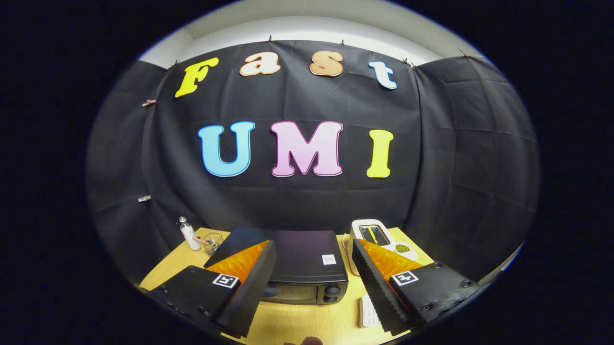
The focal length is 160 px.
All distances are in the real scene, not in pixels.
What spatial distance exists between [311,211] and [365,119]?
26.26 inches

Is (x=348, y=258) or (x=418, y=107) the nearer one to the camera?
(x=348, y=258)

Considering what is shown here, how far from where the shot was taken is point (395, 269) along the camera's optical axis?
0.08 m

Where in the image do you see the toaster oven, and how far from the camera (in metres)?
[300, 271], 0.279 metres

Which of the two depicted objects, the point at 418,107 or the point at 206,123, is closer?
the point at 206,123

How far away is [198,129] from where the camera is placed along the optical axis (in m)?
0.64

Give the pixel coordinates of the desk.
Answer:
[297,320]

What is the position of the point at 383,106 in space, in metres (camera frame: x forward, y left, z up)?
(0.797, -0.437, 0.511)

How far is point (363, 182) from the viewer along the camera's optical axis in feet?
2.81

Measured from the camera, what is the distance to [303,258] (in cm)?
32.8

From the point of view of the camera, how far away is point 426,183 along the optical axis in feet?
2.84

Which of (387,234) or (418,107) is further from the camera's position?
(418,107)

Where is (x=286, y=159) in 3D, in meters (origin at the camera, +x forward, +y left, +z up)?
(0.773, 0.129, 0.113)

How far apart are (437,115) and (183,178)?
1.66 meters

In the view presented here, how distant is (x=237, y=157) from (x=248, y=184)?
0.17m

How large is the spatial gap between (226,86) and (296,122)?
0.49 m

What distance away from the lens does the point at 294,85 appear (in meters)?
0.69

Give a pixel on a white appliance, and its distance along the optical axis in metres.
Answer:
(369, 235), 0.473 metres

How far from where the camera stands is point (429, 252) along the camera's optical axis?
757 millimetres

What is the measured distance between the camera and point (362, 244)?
12.8 centimetres
